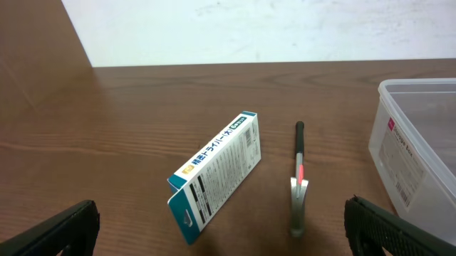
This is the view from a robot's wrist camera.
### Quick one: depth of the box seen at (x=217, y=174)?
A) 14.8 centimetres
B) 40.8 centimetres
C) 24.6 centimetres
C) 24.6 centimetres

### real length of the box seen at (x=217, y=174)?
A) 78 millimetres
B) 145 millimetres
B) 145 millimetres

